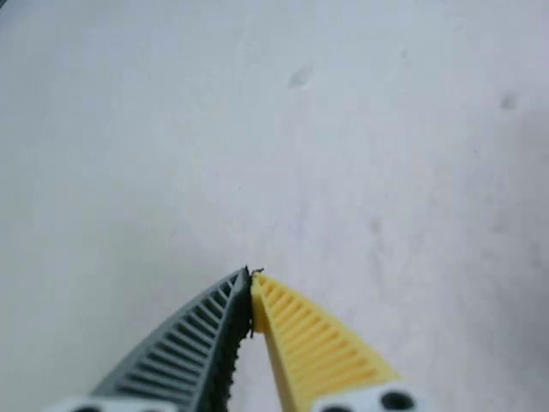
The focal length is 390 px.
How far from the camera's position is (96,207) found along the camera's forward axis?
0.851 feet

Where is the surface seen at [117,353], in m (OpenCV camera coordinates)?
(-0.083, 0.076, 0.204)

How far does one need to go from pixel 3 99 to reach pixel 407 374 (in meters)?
0.382

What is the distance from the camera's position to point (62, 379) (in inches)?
7.88

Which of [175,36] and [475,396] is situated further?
[175,36]

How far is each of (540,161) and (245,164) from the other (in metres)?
0.180

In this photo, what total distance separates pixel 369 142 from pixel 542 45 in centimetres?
15.6

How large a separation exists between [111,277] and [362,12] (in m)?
0.291

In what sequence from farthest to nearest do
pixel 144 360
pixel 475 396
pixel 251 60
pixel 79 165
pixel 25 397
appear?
1. pixel 251 60
2. pixel 79 165
3. pixel 25 397
4. pixel 475 396
5. pixel 144 360

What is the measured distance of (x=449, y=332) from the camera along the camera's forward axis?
0.186 metres

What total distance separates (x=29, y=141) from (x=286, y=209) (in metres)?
0.217

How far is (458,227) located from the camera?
215 millimetres

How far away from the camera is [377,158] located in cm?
24.9

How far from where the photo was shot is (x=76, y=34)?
1.250 ft

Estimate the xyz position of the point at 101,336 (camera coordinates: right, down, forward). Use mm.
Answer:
(-94, 69, 210)

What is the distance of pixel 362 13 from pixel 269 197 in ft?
0.658

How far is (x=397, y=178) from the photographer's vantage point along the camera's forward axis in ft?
0.783

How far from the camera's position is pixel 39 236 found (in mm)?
252

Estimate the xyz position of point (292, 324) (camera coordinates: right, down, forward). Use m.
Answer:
(0.005, 0.031, 0.104)

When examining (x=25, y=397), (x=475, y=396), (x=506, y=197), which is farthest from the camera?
(x=506, y=197)

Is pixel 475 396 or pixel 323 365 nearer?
pixel 323 365

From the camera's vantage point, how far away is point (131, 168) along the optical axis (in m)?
0.274

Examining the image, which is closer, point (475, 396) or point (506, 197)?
point (475, 396)
